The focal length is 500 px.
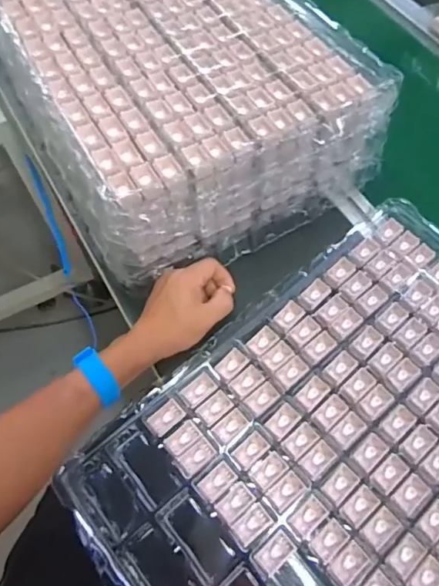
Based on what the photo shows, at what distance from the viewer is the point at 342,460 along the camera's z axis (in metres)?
0.473

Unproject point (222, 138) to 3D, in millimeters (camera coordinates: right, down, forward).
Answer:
(4, -160, 511)

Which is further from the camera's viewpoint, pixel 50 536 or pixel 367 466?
pixel 50 536

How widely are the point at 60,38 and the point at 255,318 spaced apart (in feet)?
1.354

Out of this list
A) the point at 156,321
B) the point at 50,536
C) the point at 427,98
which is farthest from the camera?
the point at 427,98

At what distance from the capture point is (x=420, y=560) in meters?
0.433

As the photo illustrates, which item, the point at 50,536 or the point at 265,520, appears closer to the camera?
the point at 265,520

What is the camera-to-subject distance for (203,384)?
0.520 metres

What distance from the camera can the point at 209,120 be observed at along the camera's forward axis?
528 millimetres

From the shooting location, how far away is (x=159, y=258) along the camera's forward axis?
1.826ft

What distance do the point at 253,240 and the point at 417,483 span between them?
31.1 cm

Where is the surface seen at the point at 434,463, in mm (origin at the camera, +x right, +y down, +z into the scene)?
(210, 165, 471)

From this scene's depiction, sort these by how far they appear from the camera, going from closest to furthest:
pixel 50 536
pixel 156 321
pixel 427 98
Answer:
pixel 156 321 < pixel 50 536 < pixel 427 98

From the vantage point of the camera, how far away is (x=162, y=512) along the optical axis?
460 mm

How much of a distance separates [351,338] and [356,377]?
0.042 metres

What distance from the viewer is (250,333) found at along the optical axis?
1.757 feet

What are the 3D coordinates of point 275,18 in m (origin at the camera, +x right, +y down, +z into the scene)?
(0.072, -0.346, 0.616)

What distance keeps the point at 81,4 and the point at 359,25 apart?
521 millimetres

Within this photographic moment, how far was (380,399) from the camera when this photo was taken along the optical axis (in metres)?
0.498

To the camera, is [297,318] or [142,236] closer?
[142,236]

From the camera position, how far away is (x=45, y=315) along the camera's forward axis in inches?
52.85

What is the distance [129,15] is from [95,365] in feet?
1.471

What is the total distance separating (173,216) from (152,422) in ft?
0.681
